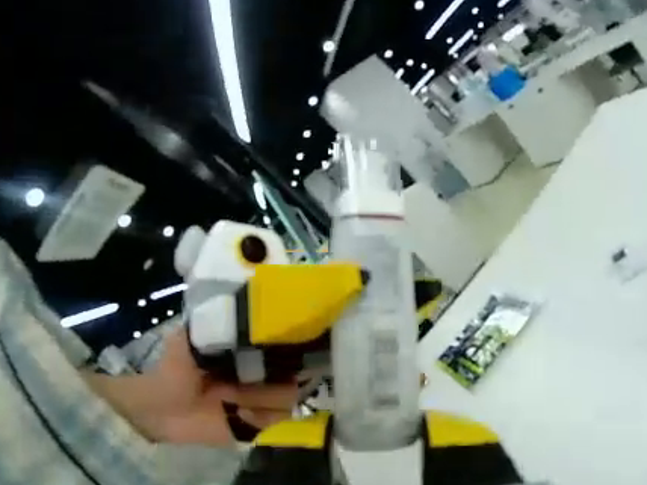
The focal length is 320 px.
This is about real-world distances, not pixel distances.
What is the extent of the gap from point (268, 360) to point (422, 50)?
237.57 inches

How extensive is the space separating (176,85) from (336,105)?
2.685 m

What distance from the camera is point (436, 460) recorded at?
0.067 meters

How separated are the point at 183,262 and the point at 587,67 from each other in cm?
313.5

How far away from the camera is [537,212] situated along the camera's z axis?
531mm

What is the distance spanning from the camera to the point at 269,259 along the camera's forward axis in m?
0.218

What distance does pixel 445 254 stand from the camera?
2005 mm

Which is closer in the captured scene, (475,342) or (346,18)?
(475,342)

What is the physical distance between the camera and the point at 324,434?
0.085 metres

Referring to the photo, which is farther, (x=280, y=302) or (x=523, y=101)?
(x=523, y=101)

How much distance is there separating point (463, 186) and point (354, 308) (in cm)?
431.5

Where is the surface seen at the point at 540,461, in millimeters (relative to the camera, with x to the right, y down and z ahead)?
(181, 190, 176)

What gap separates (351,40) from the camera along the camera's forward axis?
3.875 meters

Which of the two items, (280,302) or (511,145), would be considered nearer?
(280,302)

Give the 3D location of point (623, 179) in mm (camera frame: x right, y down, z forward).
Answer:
(494, -129, 347)

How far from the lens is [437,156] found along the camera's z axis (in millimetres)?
4113

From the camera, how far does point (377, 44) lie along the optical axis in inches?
171.33

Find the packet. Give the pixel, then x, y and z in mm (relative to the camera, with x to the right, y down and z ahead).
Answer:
(487, 339), at (222, 131, 376)
